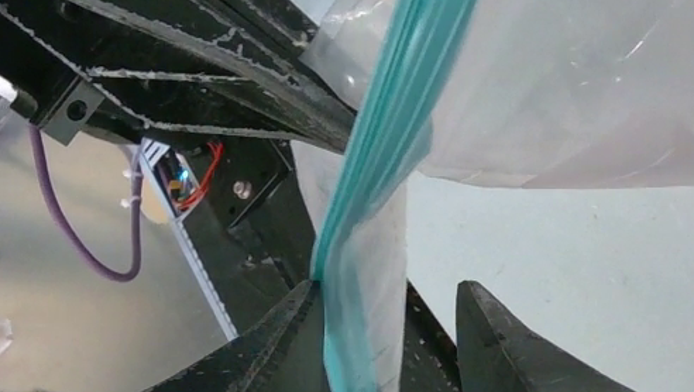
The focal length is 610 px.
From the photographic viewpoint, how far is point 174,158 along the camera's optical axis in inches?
21.21

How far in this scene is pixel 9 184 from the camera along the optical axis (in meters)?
0.690

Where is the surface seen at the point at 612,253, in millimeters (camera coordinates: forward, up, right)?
(320, -31, 146)

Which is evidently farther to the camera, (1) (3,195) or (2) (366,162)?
(1) (3,195)

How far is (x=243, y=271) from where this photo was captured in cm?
46.1

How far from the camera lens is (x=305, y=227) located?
441mm

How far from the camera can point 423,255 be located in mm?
387

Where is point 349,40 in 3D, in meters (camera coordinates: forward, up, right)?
(0.126, 0.032, 0.001)

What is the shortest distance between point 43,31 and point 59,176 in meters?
0.531

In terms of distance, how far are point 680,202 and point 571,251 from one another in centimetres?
6.2

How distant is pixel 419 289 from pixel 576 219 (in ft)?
0.350

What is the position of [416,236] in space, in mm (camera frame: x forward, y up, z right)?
(393, -26, 46)

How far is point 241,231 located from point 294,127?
0.325m

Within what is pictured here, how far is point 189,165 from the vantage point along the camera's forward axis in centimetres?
51.6

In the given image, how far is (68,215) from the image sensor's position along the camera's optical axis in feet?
1.994

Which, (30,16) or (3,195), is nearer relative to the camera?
(30,16)

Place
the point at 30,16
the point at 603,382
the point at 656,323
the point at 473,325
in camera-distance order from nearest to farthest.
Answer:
the point at 603,382 < the point at 473,325 < the point at 30,16 < the point at 656,323

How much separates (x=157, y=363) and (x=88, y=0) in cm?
42.8

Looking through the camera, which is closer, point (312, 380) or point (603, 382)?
point (603, 382)

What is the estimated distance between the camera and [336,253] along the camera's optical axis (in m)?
0.139

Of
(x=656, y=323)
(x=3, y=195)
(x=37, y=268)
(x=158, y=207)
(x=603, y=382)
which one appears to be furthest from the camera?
(x=3, y=195)

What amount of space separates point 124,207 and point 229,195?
0.438ft

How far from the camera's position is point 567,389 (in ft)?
0.258
